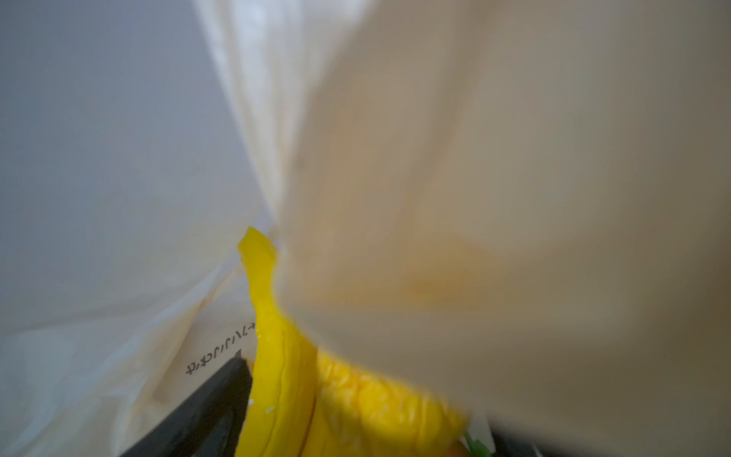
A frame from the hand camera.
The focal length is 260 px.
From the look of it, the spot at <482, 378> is seven inches from the camera.
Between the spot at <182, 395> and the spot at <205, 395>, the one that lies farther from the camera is the spot at <182, 395>.
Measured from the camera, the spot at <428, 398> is three inches away.
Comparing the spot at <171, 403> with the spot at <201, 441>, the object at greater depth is the spot at <171, 403>.
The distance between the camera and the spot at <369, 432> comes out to three inches.
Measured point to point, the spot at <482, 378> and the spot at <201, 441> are six inches apart.
